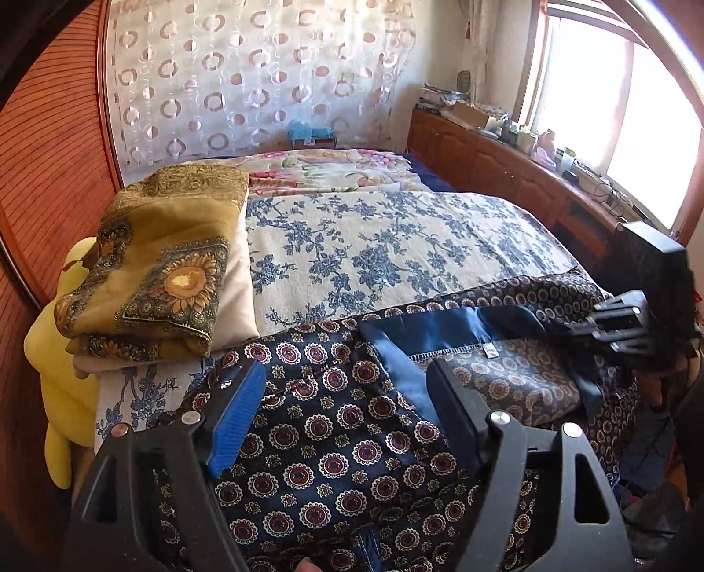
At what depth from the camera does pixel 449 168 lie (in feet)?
5.219

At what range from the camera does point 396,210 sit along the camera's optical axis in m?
0.341

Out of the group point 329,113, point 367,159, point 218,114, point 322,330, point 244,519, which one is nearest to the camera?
point 244,519

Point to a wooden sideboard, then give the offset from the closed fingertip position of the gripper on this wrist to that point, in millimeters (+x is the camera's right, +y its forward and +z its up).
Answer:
(506, 163), offset (881, 1030, 758)

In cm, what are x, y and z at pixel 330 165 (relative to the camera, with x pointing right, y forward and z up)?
(-6.3, 108.2, 56.5)

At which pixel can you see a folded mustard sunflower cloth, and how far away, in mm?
[163,264], 170 mm

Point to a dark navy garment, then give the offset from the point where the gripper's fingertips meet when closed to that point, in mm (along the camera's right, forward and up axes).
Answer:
[335,440], offset (-5, 3, -44)

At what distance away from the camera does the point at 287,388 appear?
147 millimetres

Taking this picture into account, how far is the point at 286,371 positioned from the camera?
0.503 ft

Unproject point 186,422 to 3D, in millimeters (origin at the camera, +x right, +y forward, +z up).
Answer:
(-47, 64, -37)

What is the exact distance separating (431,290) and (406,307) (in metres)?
0.052

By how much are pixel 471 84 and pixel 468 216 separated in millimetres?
1878

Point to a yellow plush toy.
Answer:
[53,352]

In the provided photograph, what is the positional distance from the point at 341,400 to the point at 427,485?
0.236 feet

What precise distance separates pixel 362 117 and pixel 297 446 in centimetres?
205.0

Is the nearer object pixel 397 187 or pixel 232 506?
pixel 232 506

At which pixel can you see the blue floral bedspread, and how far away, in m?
[396,247], 0.284 m

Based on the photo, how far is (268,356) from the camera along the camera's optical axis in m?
0.156

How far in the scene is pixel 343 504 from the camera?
0.110m

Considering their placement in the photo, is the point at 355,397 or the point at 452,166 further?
the point at 452,166

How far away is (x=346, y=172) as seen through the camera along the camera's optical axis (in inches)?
40.66

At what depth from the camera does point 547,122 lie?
109.9cm
